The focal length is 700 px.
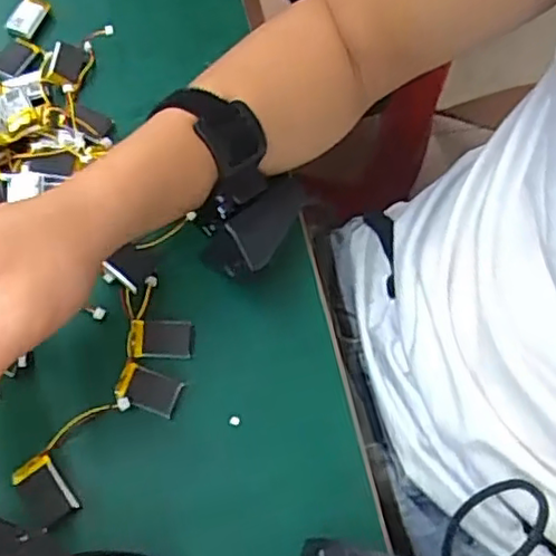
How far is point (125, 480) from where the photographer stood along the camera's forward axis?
0.359 m

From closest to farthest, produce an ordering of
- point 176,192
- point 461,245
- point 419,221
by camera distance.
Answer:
point 176,192, point 461,245, point 419,221

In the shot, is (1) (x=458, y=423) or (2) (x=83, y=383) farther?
(1) (x=458, y=423)

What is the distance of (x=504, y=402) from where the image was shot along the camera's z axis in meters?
0.399

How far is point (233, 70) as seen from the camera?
0.374 m

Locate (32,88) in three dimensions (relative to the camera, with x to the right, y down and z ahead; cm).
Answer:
(-15.6, -12.0, 42.5)

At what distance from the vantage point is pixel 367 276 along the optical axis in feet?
1.675

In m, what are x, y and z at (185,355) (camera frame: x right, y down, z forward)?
(-0.051, 0.042, 0.384)

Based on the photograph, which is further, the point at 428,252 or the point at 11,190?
the point at 428,252

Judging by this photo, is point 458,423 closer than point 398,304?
Yes

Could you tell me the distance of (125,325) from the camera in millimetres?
391

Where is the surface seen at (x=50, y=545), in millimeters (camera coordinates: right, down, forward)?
(-109, 128, 339)

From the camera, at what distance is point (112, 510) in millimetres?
353

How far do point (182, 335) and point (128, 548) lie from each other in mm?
109

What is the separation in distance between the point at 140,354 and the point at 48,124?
0.501 feet

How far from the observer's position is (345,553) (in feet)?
1.027

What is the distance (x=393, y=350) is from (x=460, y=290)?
2.53 inches

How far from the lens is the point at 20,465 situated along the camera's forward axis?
13.55 inches

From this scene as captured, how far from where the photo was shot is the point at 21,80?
0.423m

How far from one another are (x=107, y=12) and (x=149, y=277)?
8.49 inches

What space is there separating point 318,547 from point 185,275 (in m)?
0.160

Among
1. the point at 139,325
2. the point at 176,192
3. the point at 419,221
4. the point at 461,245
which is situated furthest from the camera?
the point at 419,221

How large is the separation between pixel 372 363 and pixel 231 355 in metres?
0.131
